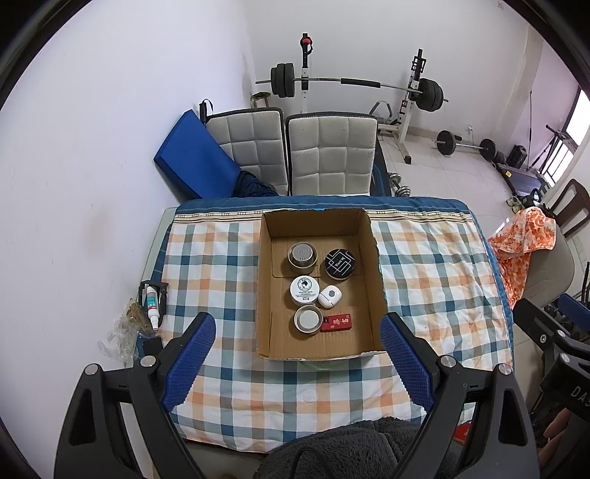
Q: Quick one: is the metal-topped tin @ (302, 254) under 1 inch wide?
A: No.
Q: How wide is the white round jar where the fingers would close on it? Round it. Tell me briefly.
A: Roughly 3 inches.
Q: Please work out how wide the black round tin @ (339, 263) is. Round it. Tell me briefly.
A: Somewhere near 3 inches.
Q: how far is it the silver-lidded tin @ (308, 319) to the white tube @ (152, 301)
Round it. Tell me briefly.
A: It's about 17 inches.
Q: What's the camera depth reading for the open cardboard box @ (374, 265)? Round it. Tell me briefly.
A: The camera is 19 inches from the open cardboard box @ (374, 265).
